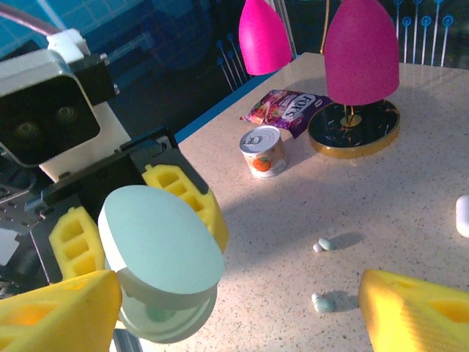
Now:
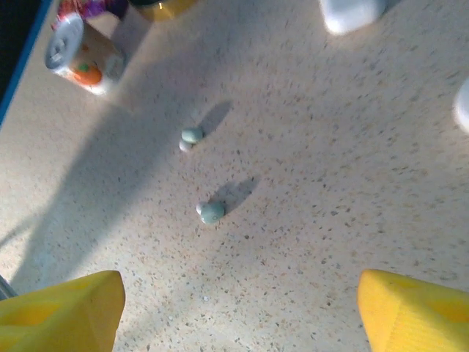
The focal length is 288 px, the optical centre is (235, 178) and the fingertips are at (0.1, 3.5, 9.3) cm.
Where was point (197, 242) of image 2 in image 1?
[301, 320]
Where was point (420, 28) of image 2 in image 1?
out of view
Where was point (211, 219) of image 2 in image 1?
[323, 310]
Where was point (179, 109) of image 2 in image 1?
[319, 220]
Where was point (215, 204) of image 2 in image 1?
[328, 300]
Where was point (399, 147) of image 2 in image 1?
out of view
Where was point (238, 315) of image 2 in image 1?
out of view
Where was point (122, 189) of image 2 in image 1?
[250, 251]
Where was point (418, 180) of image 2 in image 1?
out of view
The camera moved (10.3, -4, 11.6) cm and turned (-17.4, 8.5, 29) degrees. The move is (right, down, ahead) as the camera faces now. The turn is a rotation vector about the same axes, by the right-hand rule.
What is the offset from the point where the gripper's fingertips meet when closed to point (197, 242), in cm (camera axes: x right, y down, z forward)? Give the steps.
Match in image 1: (301, 320)
Lens distortion: small
Corrected for the turn = (301, 320) rotated by (17.4, -8.5, -29) degrees = (289, 190)
Shift in x = 289 - 197 = 92 px
Pixels from centre = 289 - 235 = 54 px
Depth = (focal length · move right - pixels from centre · move ahead) / shift = (288 · 10.3 - 54 · 11.6) / 92 = (2966.4 - 626.4) / 92 = 2340 / 92 = 25.4 cm
Right of the camera = (x - centre x) · depth / focal length = (197 - 235) · 25.4 / 288 = -3.4 cm
Down from the camera = (y - centre y) · depth / focal length = (242 - 178) · 25.4 / 288 = 5.6 cm
From the fingertips = (right, down, depth) - fingertips = (-3.4, 5.6, 25.4) - (0.1, 3.5, 9.3) = (-3.5, 2.1, 16.1) cm
Would closing now pinch that exact spot? no
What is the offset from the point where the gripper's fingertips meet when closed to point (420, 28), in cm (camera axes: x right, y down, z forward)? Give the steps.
Match in image 1: out of view, so can't triangulate
Depth ≈ 20.3 cm
Right of the camera ≈ 13.2 cm
Down from the camera ≈ -10.8 cm
From the fingertips = (right, down, depth) - fingertips = (13.2, -10.8, 20.3) - (0.1, 3.5, 9.3) = (13.1, -14.3, 11.0) cm
Would closing now pinch that exact spot? no
